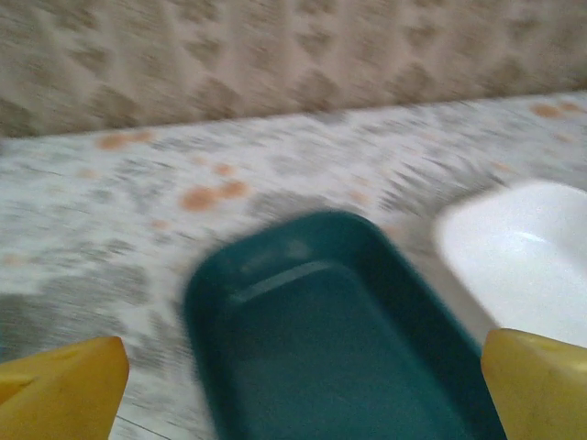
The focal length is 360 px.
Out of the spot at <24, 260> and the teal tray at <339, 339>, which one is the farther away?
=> spot at <24, 260>
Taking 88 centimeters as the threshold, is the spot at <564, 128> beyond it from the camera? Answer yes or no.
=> no
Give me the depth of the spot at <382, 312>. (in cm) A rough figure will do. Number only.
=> 30
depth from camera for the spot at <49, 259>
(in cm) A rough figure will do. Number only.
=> 35
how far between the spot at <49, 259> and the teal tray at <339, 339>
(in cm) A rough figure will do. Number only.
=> 29
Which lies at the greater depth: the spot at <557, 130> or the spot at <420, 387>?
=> spot at <557, 130>
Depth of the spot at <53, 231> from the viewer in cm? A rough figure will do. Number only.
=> 38
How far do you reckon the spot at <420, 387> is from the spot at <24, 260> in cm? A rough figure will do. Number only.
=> 38
